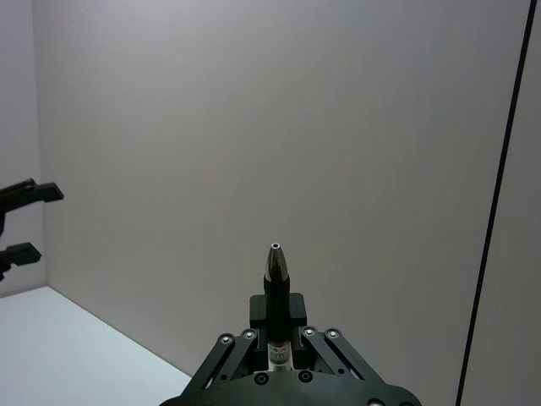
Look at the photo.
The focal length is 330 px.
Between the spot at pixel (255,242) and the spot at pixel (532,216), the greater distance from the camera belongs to the spot at pixel (255,242).
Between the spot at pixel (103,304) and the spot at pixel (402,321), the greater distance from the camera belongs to the spot at pixel (103,304).
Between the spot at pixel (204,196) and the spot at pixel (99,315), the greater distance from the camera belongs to the spot at pixel (99,315).
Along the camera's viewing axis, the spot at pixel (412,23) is 32.9 cm out.
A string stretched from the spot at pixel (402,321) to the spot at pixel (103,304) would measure 63.8 cm.
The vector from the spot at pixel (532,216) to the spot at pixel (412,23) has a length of 21.5 cm.
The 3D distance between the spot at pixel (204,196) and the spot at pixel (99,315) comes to 45.2 cm.
